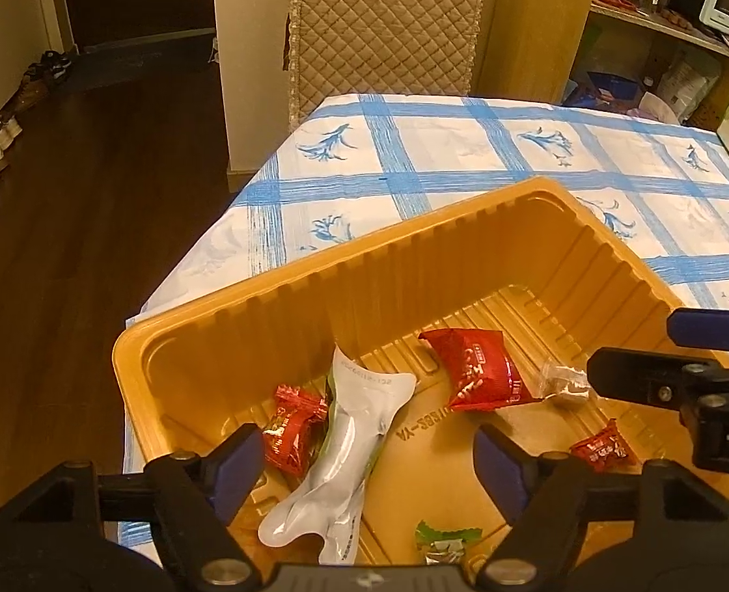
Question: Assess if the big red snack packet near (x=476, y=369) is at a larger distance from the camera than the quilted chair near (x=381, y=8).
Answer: nope

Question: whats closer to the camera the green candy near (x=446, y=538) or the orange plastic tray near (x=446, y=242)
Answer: That would be the green candy.

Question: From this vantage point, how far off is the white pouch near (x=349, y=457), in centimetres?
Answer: I'd estimate 21.3 cm.

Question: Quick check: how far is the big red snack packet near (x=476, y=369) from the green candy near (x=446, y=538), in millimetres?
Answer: I get 85 mm.

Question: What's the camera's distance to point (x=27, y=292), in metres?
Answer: It's about 1.194 m away.

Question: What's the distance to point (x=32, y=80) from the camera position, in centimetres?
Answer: Maybe 188.7 cm.

